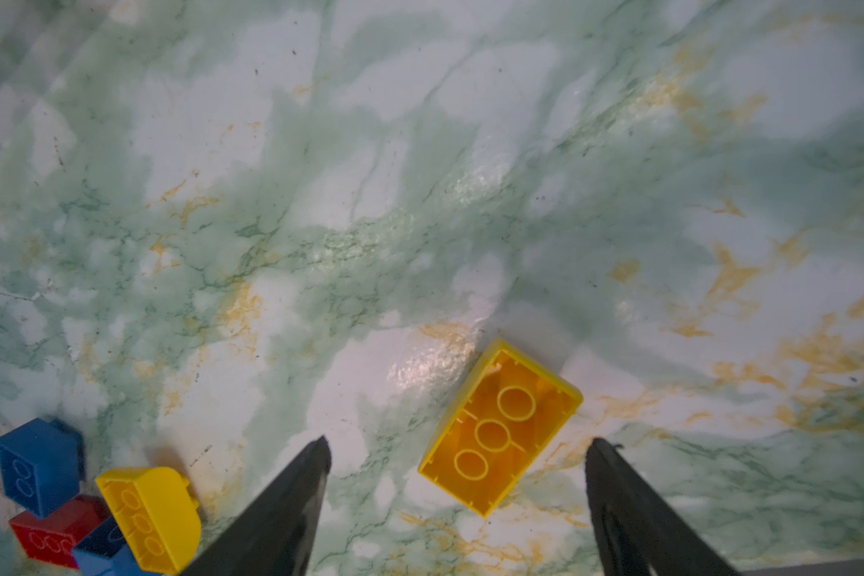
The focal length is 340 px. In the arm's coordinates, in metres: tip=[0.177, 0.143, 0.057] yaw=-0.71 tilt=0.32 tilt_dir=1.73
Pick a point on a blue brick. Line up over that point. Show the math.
Blue brick: at (50, 478)
Spot straight below the gripper: (468, 396)
Gap right in the image ≈ -0.265 m
Gap up in the image ≈ -0.100 m
Image right, in the arm's axes = (cos(yaw), sin(yaw)) = (cos(-0.71), sin(-0.71)) = (0.758, -0.652)
Image up, in the arm's axes = (-sin(yaw), cos(yaw)) = (0.652, 0.758)
Move = gap right * image right + gap up * image up = -0.265 * (0.758, -0.652) + (-0.100) * (0.652, 0.758) = (-0.266, 0.097) m
Goal = tip + move = (0.177, 0.143) + (-0.266, 0.097) = (-0.089, 0.240) m
Distance to move = sqrt((-0.266)^2 + 0.097^2) = 0.283 m
Already lined up (within 0.02 m)? 0.283 >= 0.02, so no
